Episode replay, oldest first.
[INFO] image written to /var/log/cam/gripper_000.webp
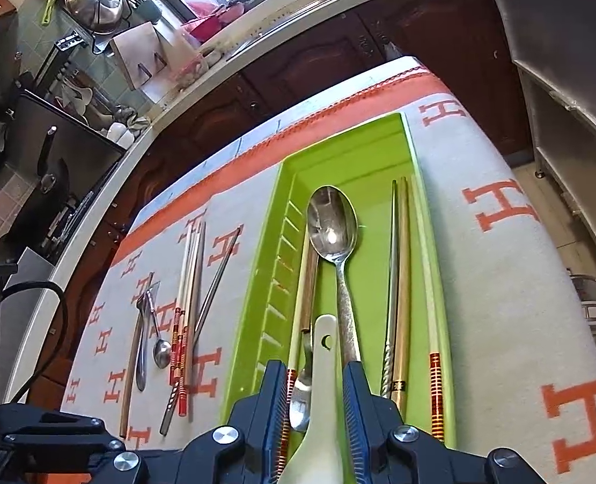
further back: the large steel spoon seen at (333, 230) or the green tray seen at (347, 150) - the green tray
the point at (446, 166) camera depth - 234 mm
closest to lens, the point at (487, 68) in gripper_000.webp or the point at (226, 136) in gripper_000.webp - the point at (487, 68) in gripper_000.webp
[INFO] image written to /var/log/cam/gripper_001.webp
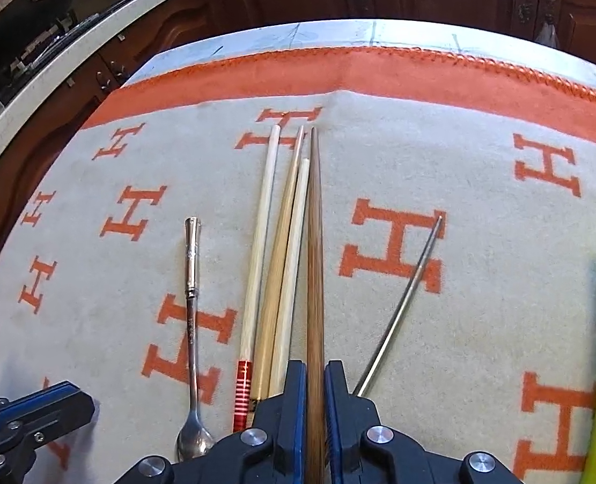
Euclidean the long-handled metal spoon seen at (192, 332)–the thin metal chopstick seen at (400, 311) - 89 mm
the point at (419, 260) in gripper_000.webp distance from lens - 197 mm
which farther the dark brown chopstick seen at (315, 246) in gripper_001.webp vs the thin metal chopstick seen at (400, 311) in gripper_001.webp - the dark brown chopstick
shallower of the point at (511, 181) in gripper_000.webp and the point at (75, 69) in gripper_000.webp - the point at (511, 181) in gripper_000.webp
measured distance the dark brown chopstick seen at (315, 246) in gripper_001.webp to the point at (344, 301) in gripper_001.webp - 28 mm
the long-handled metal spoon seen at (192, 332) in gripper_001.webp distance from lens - 136 mm
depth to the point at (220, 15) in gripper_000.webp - 1202 mm
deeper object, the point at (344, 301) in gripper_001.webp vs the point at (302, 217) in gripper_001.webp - the point at (302, 217) in gripper_001.webp
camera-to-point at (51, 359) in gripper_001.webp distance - 151 mm
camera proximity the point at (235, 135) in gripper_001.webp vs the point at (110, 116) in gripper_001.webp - the point at (235, 135) in gripper_001.webp
